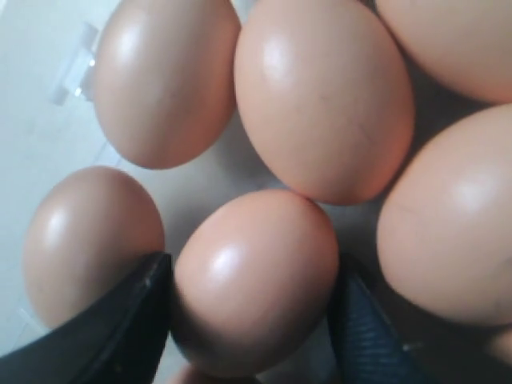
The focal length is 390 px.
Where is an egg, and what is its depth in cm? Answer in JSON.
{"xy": [164, 88], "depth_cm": 10.2}
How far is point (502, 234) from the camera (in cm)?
7.5
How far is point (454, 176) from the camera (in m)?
0.080
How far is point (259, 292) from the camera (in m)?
0.090
